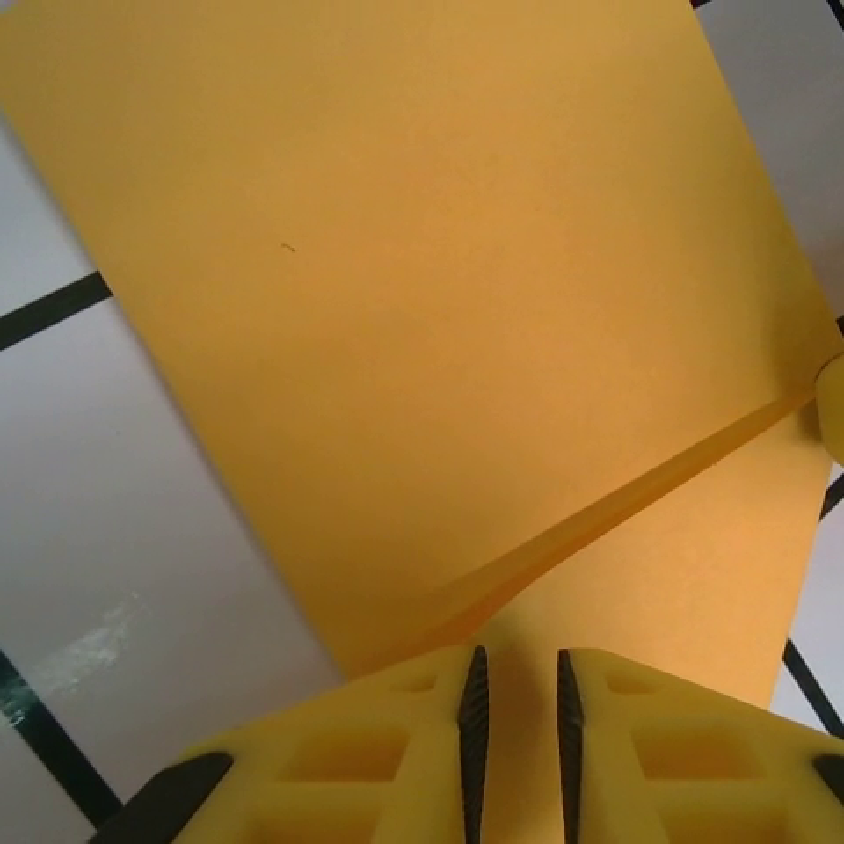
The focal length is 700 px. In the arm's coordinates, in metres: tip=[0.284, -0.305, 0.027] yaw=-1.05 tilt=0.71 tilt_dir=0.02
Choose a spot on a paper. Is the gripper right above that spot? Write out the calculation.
Paper: at (449, 262)
Going straight down, the gripper lands at: (507, 670)
Error right in the picture ≈ -0.010 m
Error up in the picture ≈ 0.060 m
Picture right, in the arm's axes = (cos(yaw), sin(yaw)) = (cos(-1.05), sin(-1.05)) = (0.498, -0.867)
Picture up, in the arm's axes = (-sin(yaw), cos(yaw)) = (0.867, 0.498)
Move = error right * picture right + error up * picture up = -0.010 * (0.498, -0.867) + 0.060 * (0.867, 0.498) = (0.047, 0.039) m
New position = tip + move = (0.284, -0.305) + (0.047, 0.039) = (0.331, -0.266) m
Length of the move = sqrt(0.047^2 + 0.039^2) = 0.061 m
Lined up (within 0.02 m)? 0.061 >= 0.02, so no
